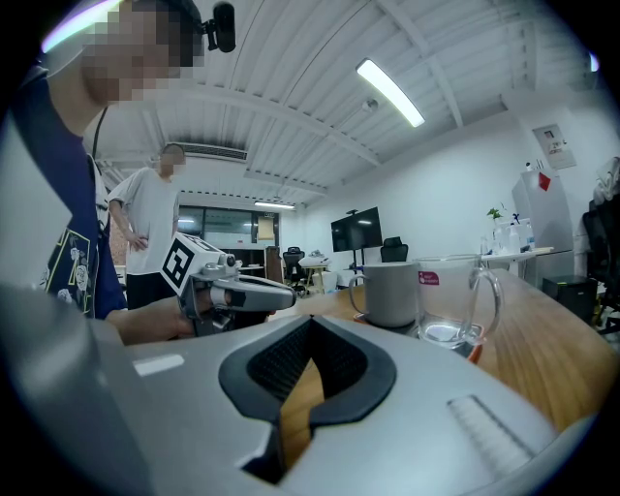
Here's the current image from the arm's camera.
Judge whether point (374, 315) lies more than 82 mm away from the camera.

yes

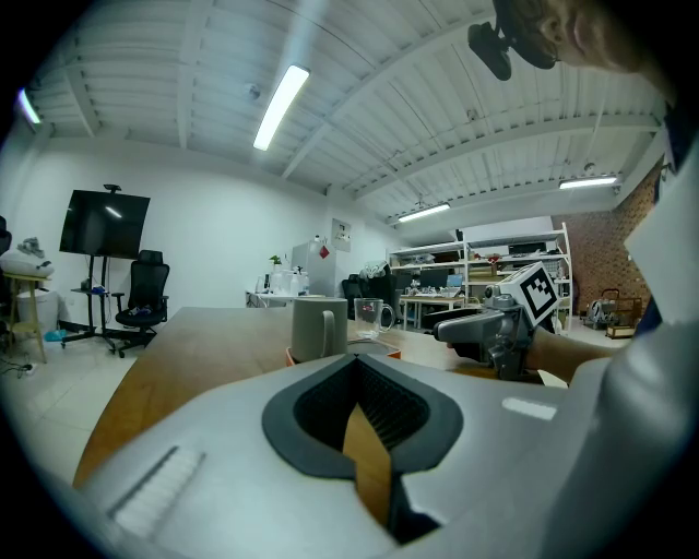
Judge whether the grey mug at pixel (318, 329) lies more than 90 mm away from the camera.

yes

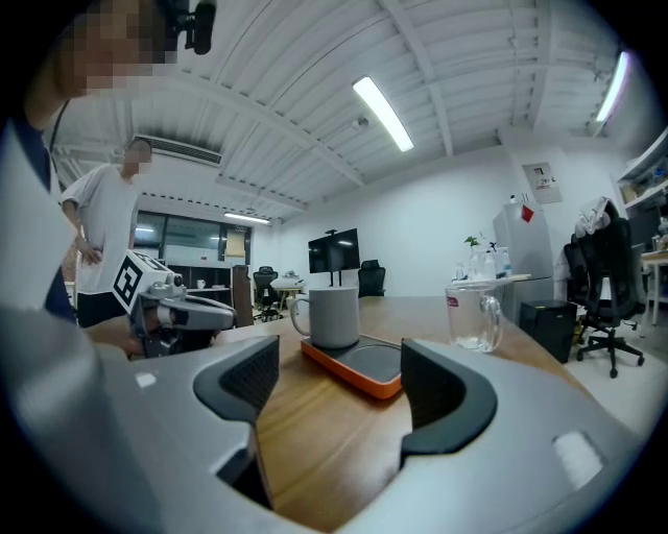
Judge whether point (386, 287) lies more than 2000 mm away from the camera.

yes

